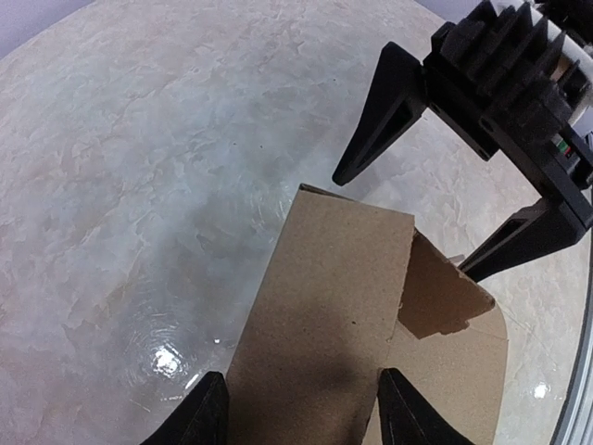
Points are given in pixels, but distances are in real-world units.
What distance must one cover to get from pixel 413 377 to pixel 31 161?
0.33 m

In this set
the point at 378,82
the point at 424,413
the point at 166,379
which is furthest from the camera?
the point at 166,379

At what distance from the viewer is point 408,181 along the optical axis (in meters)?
0.27

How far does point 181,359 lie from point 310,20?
0.38 meters

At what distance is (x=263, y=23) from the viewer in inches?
12.72

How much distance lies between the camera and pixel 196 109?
25.2cm

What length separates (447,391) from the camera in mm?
194

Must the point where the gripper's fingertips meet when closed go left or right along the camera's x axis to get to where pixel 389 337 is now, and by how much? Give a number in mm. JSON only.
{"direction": "right", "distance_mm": 30}

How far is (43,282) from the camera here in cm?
17.1

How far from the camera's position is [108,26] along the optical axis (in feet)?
0.91

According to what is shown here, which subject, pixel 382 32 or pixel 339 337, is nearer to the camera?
pixel 339 337

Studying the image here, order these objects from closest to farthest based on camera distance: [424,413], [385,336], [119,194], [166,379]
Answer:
[424,413], [385,336], [166,379], [119,194]

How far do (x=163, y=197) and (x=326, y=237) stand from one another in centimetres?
14.1

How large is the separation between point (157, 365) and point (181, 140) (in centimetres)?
16.3

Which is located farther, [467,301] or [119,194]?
[119,194]

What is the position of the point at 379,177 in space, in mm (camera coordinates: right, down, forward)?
(68, -38, 264)

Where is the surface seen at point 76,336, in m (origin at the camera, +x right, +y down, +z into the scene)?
(-0.138, 0.071, 0.164)

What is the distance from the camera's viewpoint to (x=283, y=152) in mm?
253

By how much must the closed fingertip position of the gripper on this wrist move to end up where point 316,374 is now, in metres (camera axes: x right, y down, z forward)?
(0.005, -0.002, 0.004)

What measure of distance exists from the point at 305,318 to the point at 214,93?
226 millimetres

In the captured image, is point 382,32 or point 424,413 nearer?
point 424,413

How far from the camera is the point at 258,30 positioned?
316mm

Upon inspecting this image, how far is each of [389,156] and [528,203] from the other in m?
0.18

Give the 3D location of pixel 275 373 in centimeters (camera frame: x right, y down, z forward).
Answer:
(-0.7, 4.9, 9.9)

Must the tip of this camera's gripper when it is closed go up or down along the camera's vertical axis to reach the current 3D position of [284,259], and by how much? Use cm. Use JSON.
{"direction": "up", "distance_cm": 3.8}

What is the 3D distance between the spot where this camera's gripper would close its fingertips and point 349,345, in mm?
21

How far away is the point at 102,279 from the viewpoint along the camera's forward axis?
18.3cm
